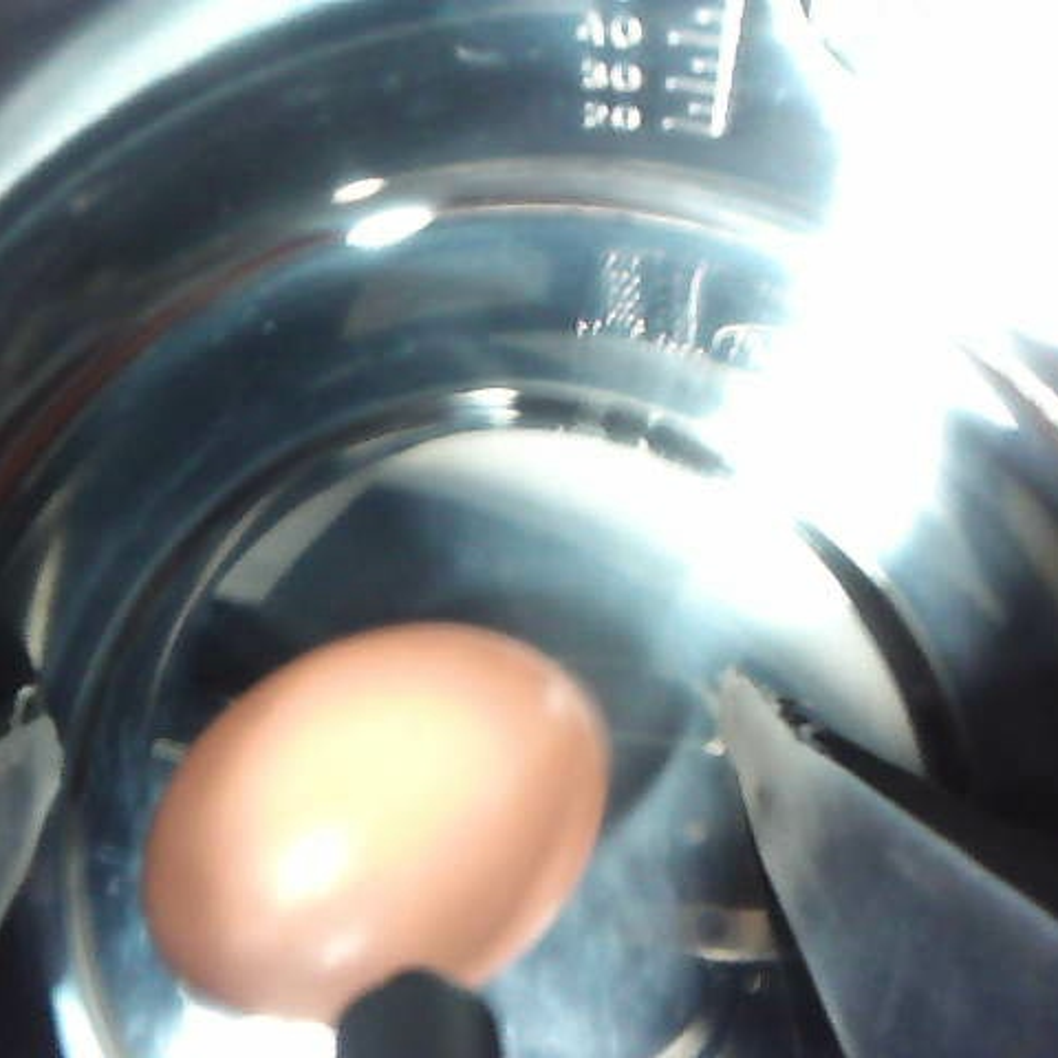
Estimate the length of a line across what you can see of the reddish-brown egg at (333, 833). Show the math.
Physical span ≈ 5.6 cm
Opposite edges: (146, 886), (609, 756)
Span in the image = sqrt((609 - 146)^2 + (886 - 756)^2) = 481 px
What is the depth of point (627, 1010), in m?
0.156
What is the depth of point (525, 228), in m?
0.135
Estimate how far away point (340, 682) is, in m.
0.112
